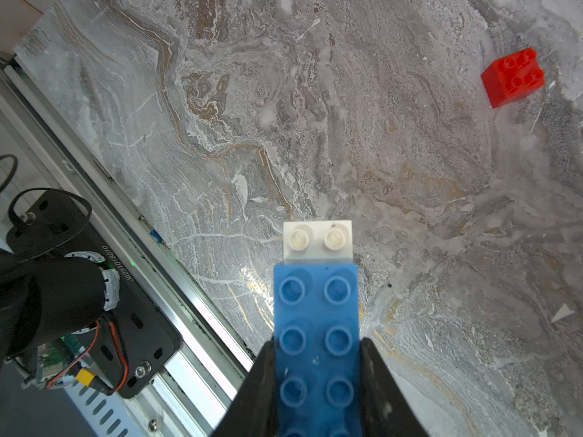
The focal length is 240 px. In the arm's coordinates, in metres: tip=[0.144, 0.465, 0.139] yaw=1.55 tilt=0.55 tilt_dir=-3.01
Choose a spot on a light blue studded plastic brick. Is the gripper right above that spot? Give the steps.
Light blue studded plastic brick: at (317, 331)
Where the gripper would land: (321, 354)
Gap right in the picture ≈ 0.000 m
Gap up in the picture ≈ 0.012 m
Picture right, in the arm's axes = (cos(yaw), sin(yaw)) = (cos(1.55), sin(1.55)) = (0.021, 1.000)
Picture up, in the arm's axes = (-sin(yaw), cos(yaw)) = (-1.000, 0.021)
Move = gap right * picture right + gap up * picture up = 0.000 * (0.021, 1.000) + 0.012 * (-1.000, 0.021) = (-0.012, 0.000) m
New position = tip + move = (0.144, 0.465) + (-0.012, 0.000) = (0.132, 0.465) m
Length of the move = sqrt((-0.012)^2 + 0.000^2) = 0.012 m
Lined up (within 0.02 m)? 0.012 < 0.02, so yes
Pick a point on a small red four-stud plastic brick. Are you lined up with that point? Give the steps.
Small red four-stud plastic brick: at (514, 76)
Where the gripper would land: (321, 354)
Gap right in the picture ≈ 0.147 m
Gap up in the picture ≈ 0.166 m
Picture right, in the arm's axes = (cos(yaw), sin(yaw)) = (cos(1.55), sin(1.55)) = (0.021, 1.000)
Picture up, in the arm's axes = (-sin(yaw), cos(yaw)) = (-1.000, 0.021)
Move = gap right * picture right + gap up * picture up = 0.147 * (0.021, 1.000) + 0.166 * (-1.000, 0.021) = (-0.163, 0.150) m
New position = tip + move = (0.144, 0.465) + (-0.163, 0.150) = (-0.019, 0.615) m
Length of the move = sqrt((-0.163)^2 + 0.150^2) = 0.222 m
Lined up (within 0.02 m)? 0.222 >= 0.02, so no
